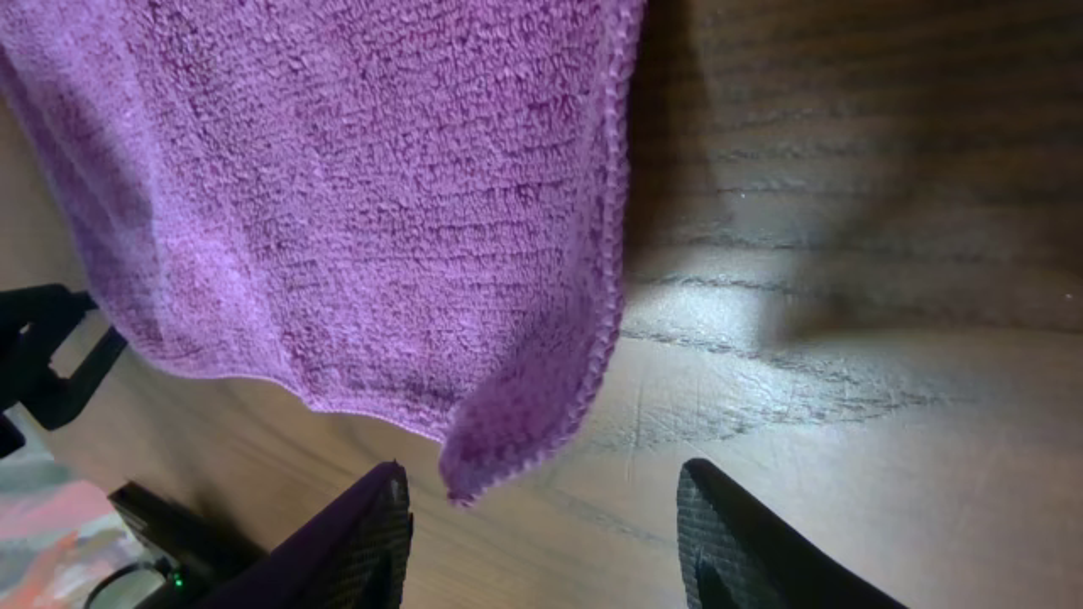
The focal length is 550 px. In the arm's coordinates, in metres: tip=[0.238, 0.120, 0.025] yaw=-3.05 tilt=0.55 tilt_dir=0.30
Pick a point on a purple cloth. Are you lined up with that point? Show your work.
Purple cloth: at (335, 166)
Spot straight below the gripper: (584, 436)
Offset right in the image ≈ -0.085 m
Offset up in the image ≈ 0.036 m
Image right, in the arm's axes = (cos(yaw), sin(yaw)) = (cos(-3.05), sin(-3.05)) = (-0.996, -0.091)
Image up, in the arm's axes = (-sin(yaw), cos(yaw)) = (0.091, -0.996)
Move = offset right × image right + offset up × image up = -0.085 × (-0.996, -0.091) + 0.036 × (0.091, -0.996) = (0.088, -0.028) m
Goal = tip + move = (0.238, 0.120) + (0.088, -0.028) = (0.326, 0.092) m
Distance to move = √(0.088² + (-0.028)²) = 0.092 m
Lined up (within 0.02 m)? 0.092 ≥ 0.02, so no
